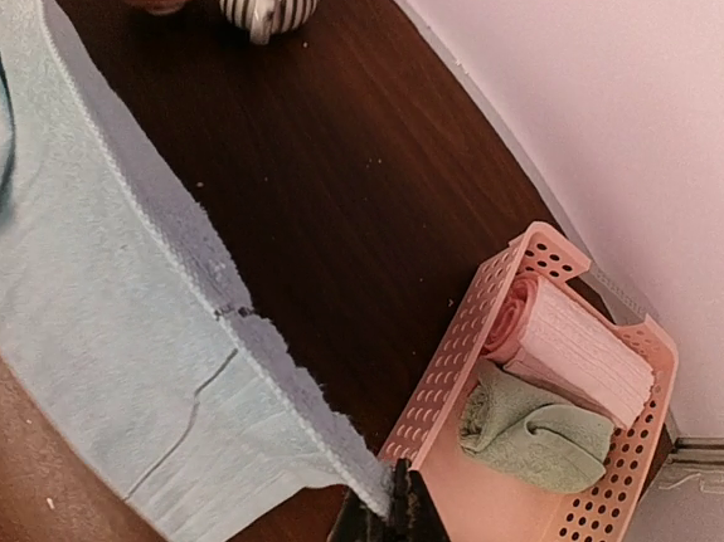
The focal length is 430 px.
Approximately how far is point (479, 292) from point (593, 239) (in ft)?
0.618

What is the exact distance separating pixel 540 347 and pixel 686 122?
0.230m

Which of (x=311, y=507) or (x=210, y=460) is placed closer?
(x=210, y=460)

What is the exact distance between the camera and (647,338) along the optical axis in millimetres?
317

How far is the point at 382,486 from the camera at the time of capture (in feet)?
0.267

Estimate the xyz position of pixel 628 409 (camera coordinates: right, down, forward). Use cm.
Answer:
(22.4, 11.9, 29.9)

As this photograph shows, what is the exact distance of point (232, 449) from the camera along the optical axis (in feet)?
0.609

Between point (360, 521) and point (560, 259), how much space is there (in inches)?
11.32

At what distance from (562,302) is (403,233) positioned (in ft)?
0.464

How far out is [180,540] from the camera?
0.244 metres

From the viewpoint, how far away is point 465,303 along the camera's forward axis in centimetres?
33.7

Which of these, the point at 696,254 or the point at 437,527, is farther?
the point at 696,254

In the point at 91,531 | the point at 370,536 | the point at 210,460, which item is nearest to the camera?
the point at 370,536

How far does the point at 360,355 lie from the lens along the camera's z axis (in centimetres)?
31.9

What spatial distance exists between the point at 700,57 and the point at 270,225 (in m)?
0.372

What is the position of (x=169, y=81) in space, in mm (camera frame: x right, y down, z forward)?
(-172, -166, 325)

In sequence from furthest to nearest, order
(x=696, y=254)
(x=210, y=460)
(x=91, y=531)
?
(x=696, y=254), (x=91, y=531), (x=210, y=460)

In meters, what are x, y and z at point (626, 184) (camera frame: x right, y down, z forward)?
(0.255, -0.083, 0.352)

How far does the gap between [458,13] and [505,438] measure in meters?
0.424

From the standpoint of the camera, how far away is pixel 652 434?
288mm

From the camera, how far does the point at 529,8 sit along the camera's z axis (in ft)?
1.095

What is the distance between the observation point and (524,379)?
0.305m

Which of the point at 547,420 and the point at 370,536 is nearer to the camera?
the point at 370,536
